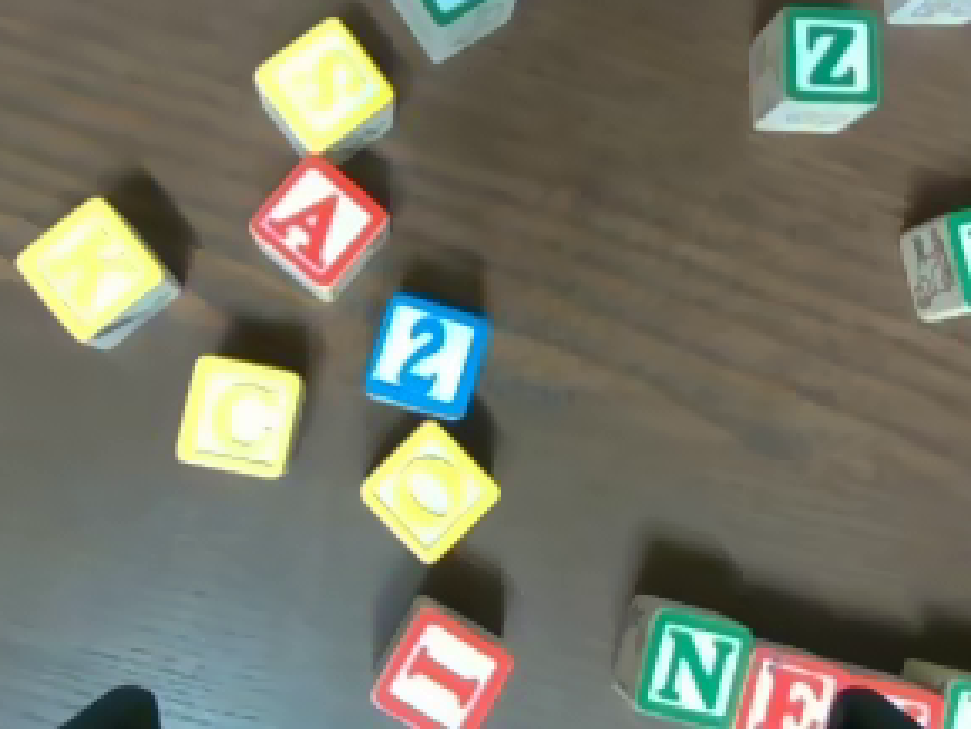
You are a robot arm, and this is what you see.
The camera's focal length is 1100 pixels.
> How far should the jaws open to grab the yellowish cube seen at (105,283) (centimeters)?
3.0 cm
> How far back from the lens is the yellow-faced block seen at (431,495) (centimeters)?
30.7 cm
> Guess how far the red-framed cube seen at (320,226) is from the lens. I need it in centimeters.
30.9 cm
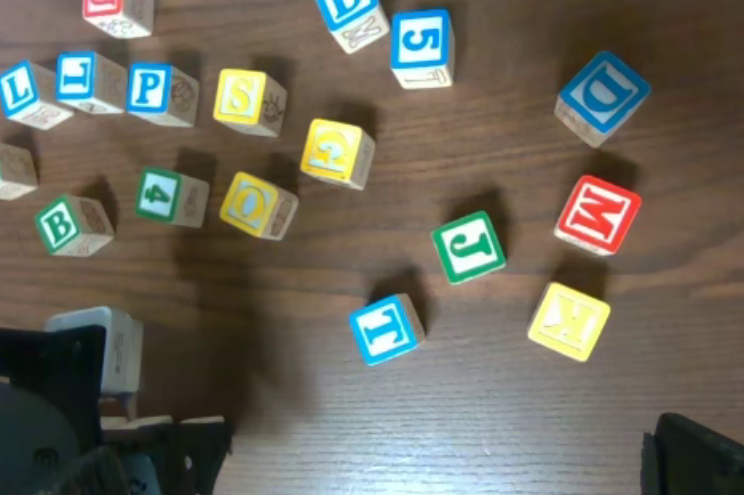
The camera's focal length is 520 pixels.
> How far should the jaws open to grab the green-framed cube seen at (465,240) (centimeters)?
3.0 cm
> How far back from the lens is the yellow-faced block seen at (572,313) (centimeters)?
25.0 cm
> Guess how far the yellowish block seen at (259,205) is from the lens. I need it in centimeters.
29.5 cm
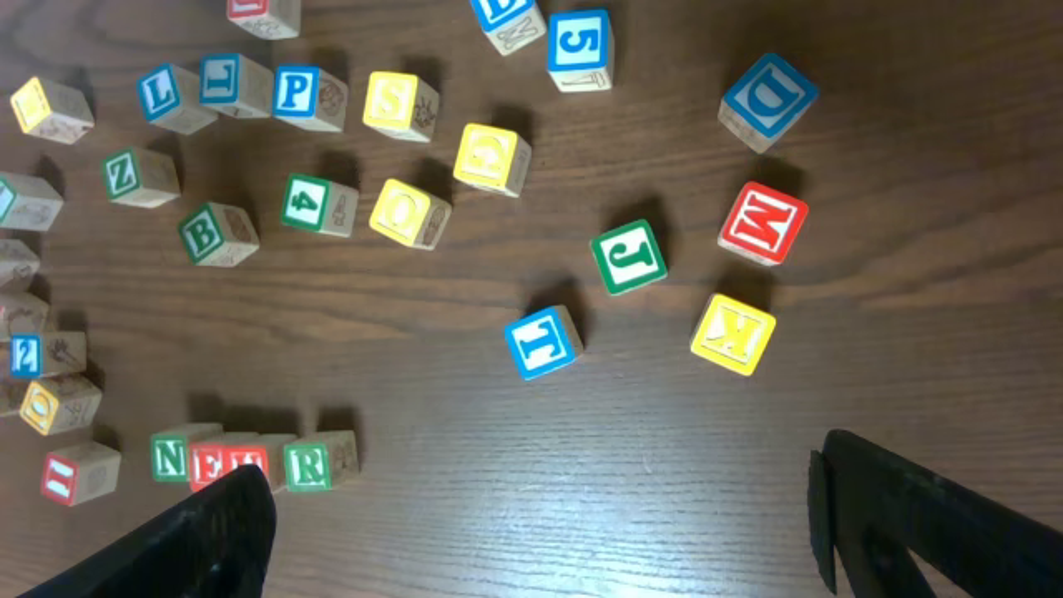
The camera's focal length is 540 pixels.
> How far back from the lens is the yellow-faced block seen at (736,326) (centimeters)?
25.0 cm
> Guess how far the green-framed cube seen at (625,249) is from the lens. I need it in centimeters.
26.4 cm
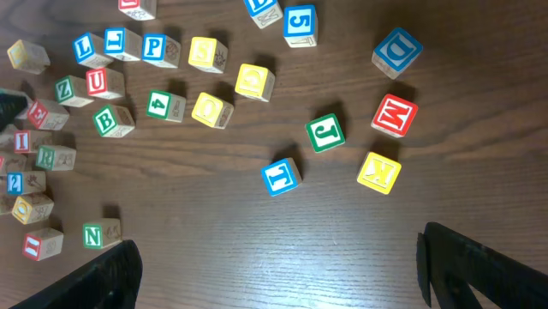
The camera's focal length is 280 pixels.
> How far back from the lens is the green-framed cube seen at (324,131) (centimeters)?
26.4 cm
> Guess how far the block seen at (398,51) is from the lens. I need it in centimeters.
24.6 cm
